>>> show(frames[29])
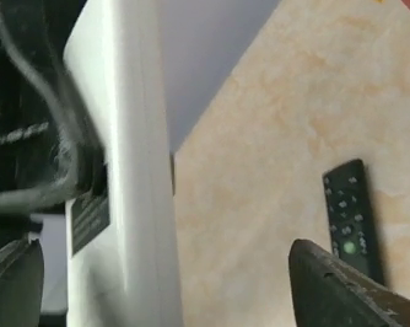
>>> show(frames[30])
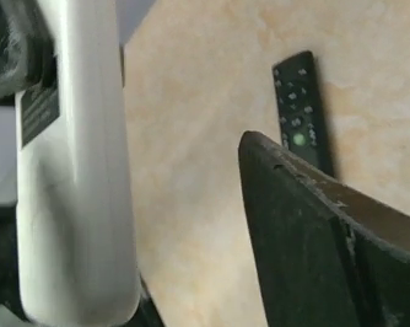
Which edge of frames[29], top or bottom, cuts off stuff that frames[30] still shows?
Bottom
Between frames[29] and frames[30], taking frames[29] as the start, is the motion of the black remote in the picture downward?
No
